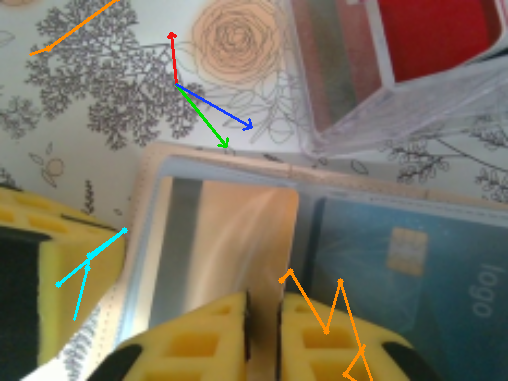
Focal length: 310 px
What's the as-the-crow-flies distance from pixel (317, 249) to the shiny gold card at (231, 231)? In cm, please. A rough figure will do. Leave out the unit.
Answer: 3
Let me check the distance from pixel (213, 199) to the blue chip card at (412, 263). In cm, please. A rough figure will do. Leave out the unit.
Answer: 6
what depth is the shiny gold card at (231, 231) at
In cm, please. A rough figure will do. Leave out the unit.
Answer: 10
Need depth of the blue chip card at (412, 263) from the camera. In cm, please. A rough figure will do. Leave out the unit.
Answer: 8
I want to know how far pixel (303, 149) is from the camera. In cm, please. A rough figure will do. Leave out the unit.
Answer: 11
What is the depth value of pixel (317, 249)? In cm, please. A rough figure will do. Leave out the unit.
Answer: 9
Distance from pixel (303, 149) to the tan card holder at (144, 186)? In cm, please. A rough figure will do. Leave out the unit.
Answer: 6
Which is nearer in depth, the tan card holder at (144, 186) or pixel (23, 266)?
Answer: pixel (23, 266)
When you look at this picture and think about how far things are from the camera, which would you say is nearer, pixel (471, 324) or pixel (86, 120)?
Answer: pixel (471, 324)
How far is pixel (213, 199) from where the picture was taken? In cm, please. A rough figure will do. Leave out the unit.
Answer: 10
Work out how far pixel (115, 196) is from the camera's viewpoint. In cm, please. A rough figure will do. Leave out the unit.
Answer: 12
